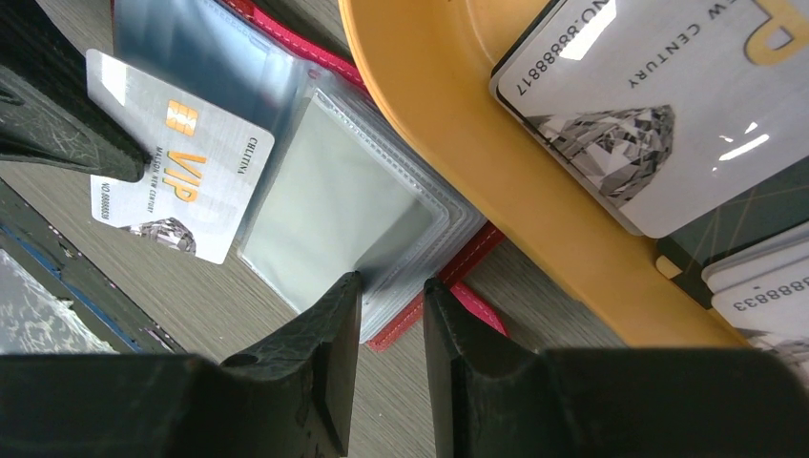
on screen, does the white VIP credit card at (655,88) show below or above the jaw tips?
above

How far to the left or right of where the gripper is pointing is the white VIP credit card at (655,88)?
56 mm right

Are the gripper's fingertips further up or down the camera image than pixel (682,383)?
up

